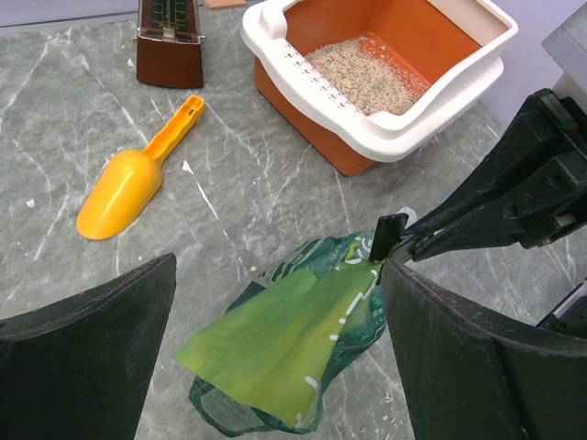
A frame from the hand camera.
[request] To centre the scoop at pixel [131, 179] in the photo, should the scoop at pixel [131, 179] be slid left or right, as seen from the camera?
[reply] Right
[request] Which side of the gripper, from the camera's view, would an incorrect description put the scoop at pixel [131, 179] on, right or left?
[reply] Right
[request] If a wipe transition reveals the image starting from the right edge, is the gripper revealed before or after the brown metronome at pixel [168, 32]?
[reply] Before
